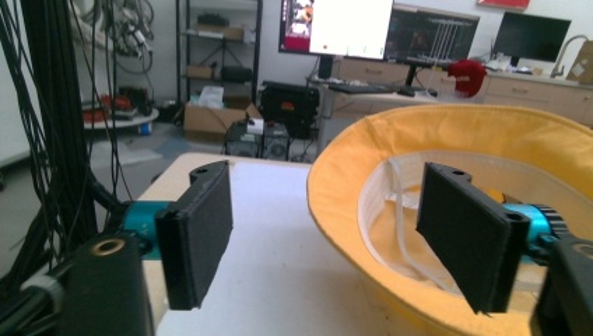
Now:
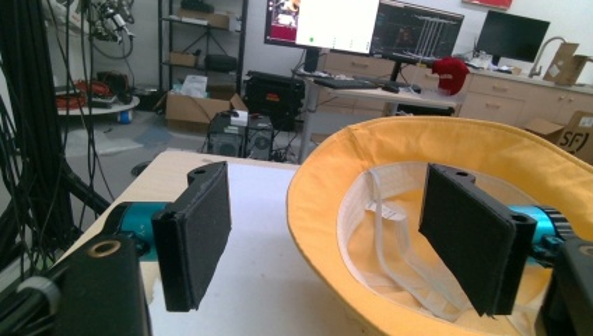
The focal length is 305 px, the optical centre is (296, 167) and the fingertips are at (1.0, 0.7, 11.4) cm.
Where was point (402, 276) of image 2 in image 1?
[425, 267]
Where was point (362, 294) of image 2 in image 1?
[387, 273]
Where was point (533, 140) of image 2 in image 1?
[559, 122]
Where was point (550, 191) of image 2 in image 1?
[579, 171]
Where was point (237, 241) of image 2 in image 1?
[257, 233]
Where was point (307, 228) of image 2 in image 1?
[328, 212]
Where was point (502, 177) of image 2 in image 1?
[527, 161]
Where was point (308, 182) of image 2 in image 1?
[327, 171]
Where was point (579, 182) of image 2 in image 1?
out of view
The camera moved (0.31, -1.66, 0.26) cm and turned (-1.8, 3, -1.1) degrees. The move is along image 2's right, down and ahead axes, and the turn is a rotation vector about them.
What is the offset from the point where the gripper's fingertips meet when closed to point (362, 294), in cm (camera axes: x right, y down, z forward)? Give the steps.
In image 1: (387, 273)
Lens distortion: small
Corrected for the turn = (387, 273) rotated by (1.8, -3, 1.1) degrees = (367, 263)
Shift in y = 263 − 294 = -31 px
Pixels from centre = 263 − 167 = 96 px
Depth = (focal length × move down − pixels from centre × move ahead) ÷ shift = (305 × (-1.66) − 96 × 0.26) ÷ (-31) = (-506.3 − 24.96) ÷ (-31) = -531.26 ÷ (-31) = 17.1 cm
Right of the camera = (x − centre x) × depth ÷ focal length = (362 − 296) × 17.1 ÷ 305 = 3.7 cm
Down from the camera = (y − centre y) × depth ÷ focal length = (294 − 167) × 17.1 ÷ 305 = 7.1 cm
Offset = (right, down, depth) − fingertips = (3.7, 7.1, 17.1) − (1.0, 0.7, 11.4) = (2.7, 6.4, 5.7) cm
Would the fingertips close on that exact spot? no
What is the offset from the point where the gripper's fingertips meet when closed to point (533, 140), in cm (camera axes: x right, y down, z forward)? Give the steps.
In image 1: (559, 122)
Lens distortion: small
Corrected for the turn = (559, 122) rotated by (1.8, -3, 1.1) degrees = (534, 119)
Shift in y = 119 − 140 = -21 px
Pixels from centre = 119 − 167 = -48 px
Depth = (focal length × move down − pixels from centre × move ahead) ÷ shift = (305 × (-1.66) − (-48) × 0.26) ÷ (-21) = (-506.3 − (-12.48)) ÷ (-21) = -493.82 ÷ (-21) = 23.5 cm
Right of the camera ≈ 18.5 cm
Down from the camera ≈ -2.1 cm
Offset = (right, down, depth) − fingertips = (18.5, -2.1, 23.5) − (1.0, 0.7, 11.4) = (17.5, -2.8, 12.1) cm
Would the fingertips close on that exact spot? no
